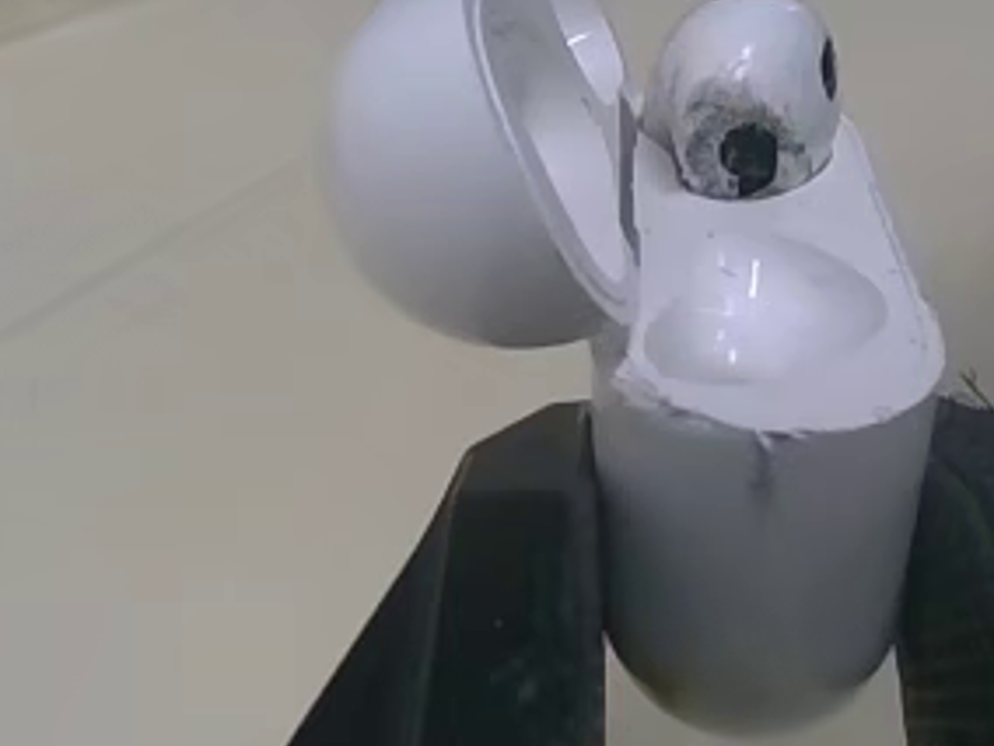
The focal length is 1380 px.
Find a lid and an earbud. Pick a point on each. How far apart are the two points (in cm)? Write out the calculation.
Lid: pixel (477, 120), depth ≈ 7.3 cm
Earbud: pixel (743, 103), depth ≈ 8.4 cm
Offset in the image plane ≈ 1.5 cm
Depth offset = 8.4 − 7.3 = 1.1 cm
Distance = √(offset in the image plane² + depth offset²) = √(1.5² + 1.1²) = 1.9 cm
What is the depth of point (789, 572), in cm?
7.6
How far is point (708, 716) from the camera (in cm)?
8.4
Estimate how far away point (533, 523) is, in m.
0.074
